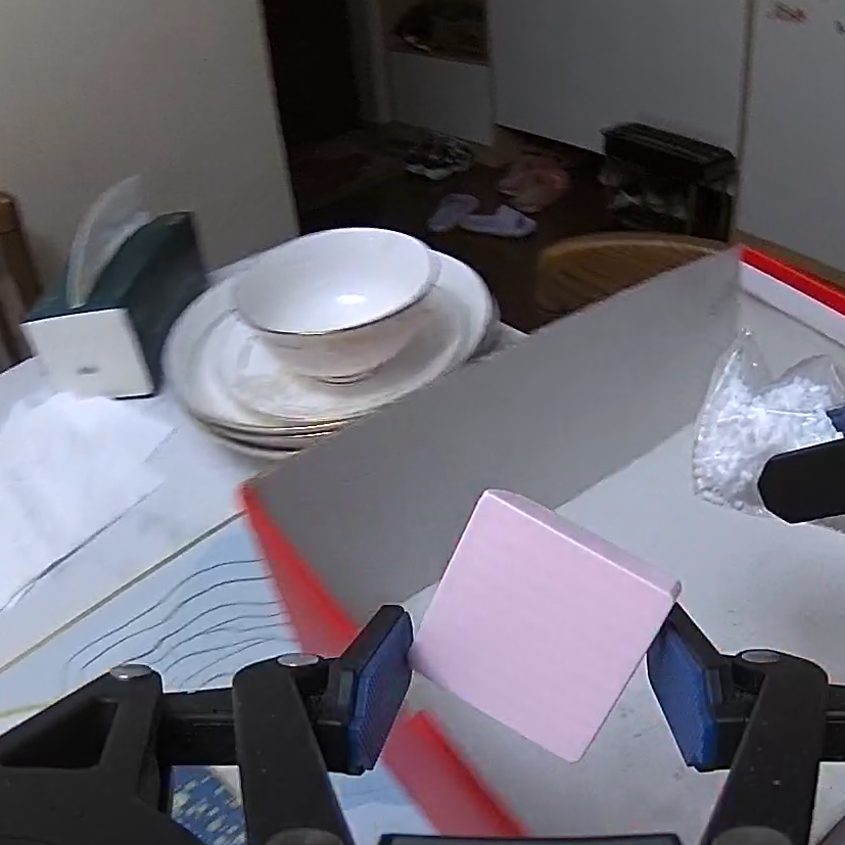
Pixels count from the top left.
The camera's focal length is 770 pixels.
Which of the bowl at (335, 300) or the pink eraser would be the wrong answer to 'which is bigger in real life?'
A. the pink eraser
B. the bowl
A. the pink eraser
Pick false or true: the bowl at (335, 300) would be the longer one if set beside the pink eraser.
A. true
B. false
A. true
